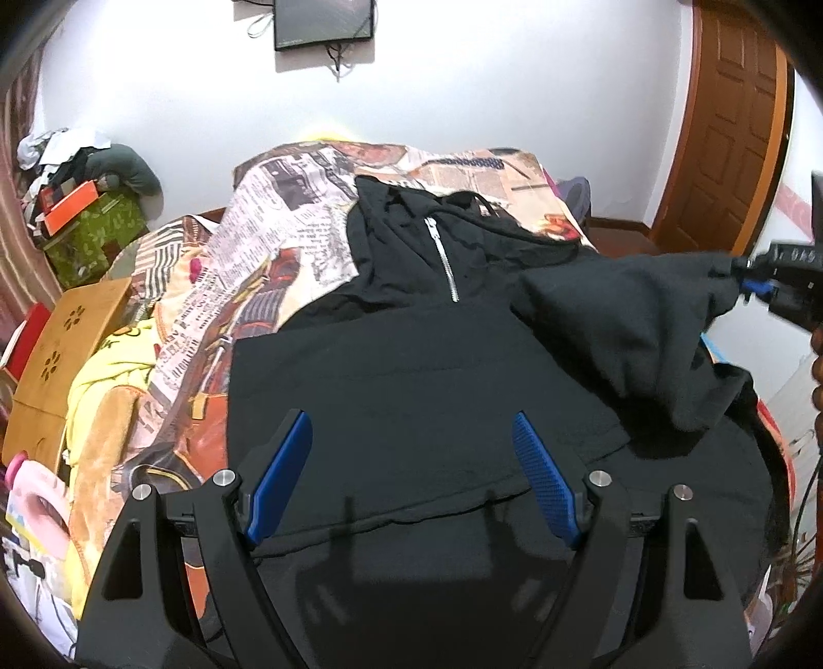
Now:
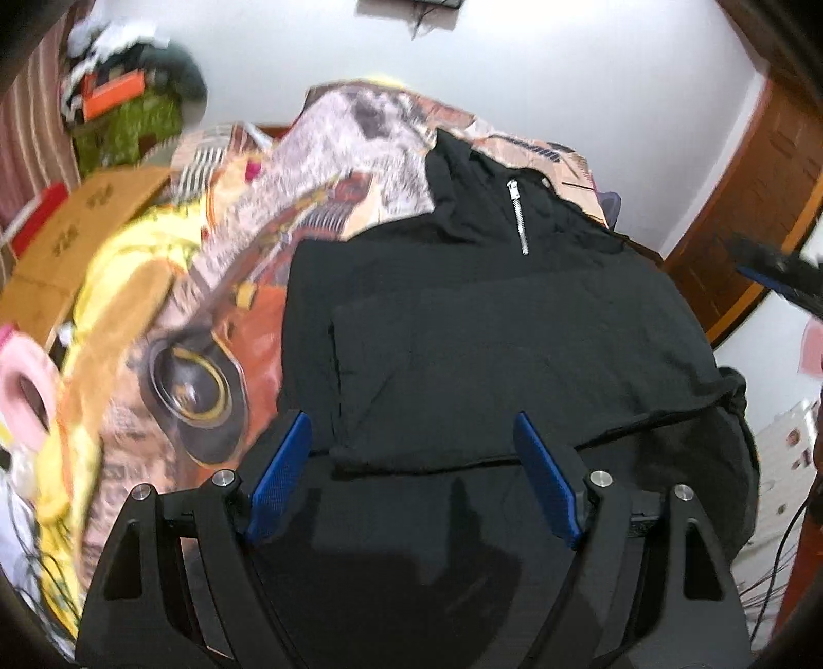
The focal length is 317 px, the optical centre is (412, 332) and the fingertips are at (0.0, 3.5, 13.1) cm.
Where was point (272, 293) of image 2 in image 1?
[219, 401]
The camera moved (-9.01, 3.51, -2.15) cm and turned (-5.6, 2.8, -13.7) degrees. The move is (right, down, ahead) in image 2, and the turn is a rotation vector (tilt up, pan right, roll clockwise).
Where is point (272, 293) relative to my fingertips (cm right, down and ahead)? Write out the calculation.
In image 1: (219, 401)
Lens distortion: too large to triangulate
Estimated depth ≈ 31.8 cm
Right of the camera ≈ -15.2 cm
Down from the camera ≈ -4.2 cm
From the fingertips = (right, down, depth) − fingertips = (-15.2, -4.2, 31.8) − (0.0, 3.5, 13.1) = (-15.2, -7.7, 18.7) cm
Between the fingers? no
